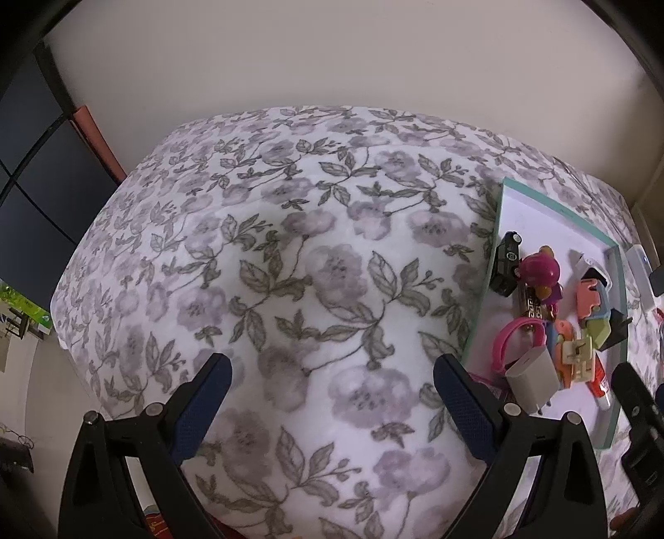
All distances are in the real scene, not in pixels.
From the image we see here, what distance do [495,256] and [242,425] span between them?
301 millimetres

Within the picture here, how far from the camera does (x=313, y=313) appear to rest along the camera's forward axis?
0.251 meters

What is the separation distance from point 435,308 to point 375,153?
0.850 feet

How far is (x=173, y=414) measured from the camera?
65 mm

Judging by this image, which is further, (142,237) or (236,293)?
(142,237)

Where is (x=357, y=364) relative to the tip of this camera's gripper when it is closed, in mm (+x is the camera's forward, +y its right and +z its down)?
(92, 24, 37)

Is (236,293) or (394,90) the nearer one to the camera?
(236,293)

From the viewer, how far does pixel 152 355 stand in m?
0.252

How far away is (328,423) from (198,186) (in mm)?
427

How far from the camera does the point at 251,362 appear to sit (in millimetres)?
236

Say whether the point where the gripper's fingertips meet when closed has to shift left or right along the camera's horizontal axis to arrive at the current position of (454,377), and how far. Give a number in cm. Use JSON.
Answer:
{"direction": "right", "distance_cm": 5.2}

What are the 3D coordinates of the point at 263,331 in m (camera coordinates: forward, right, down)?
(0.249, -0.068, 0.047)

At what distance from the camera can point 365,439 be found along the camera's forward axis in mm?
190

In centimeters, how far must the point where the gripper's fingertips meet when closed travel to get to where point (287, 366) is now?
11.5

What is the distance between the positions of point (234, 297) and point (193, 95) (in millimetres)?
735

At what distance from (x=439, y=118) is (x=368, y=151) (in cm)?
19.9

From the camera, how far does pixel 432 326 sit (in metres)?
0.227

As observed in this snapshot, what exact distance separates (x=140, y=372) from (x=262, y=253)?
0.738ft

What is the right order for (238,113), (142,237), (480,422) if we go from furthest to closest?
(238,113), (142,237), (480,422)

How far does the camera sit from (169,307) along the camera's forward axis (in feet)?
0.918

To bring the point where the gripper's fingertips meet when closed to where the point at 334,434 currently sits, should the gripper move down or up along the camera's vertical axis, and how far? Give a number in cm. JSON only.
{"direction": "down", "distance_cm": 9.5}

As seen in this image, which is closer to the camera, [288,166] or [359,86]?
[288,166]

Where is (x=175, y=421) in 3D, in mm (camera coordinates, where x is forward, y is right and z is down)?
(62, -50, 44)

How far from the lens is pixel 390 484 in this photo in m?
0.166

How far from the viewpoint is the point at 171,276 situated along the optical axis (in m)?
0.303

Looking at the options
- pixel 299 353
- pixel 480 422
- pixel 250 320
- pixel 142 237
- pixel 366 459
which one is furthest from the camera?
pixel 142 237

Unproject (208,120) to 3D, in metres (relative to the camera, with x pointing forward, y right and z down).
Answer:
(0.564, -0.355, -0.480)
